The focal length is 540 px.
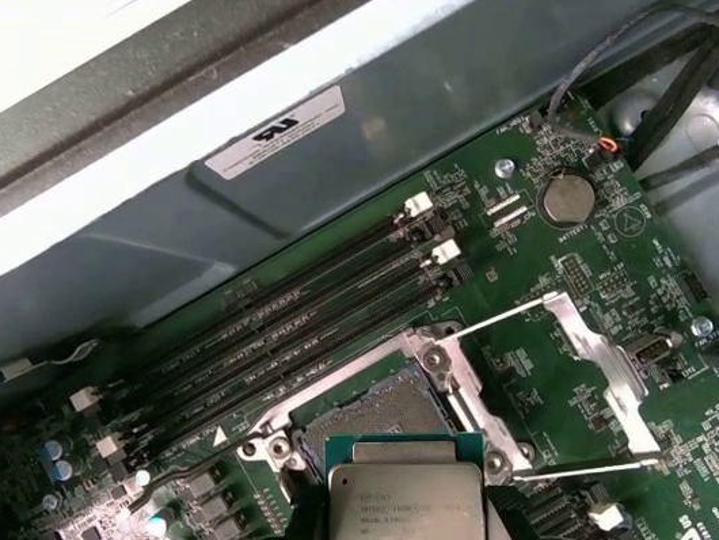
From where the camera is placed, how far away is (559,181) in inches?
8.25

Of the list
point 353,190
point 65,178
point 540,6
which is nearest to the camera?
point 65,178

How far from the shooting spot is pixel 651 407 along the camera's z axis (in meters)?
0.210

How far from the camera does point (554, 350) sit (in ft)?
0.699

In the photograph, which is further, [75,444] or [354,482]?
[75,444]

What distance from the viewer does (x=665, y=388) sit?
0.210m

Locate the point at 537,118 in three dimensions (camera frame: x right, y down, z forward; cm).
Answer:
(7.1, -6.0, 21.1)

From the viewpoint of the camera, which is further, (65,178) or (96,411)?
(96,411)

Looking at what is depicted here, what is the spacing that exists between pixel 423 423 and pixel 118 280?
4.94 inches

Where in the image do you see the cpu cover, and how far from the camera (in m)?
(613, 375), 0.160 m

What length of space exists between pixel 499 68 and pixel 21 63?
0.757ft

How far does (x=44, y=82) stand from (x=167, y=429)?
176mm

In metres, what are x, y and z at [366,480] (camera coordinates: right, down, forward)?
(0.002, 0.055, 0.139)

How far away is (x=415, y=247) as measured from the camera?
213 mm

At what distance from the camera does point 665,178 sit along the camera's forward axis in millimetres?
228

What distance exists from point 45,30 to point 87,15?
22 mm

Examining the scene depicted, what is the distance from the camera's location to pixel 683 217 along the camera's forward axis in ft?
0.745

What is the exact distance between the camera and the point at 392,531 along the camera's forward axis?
137 millimetres
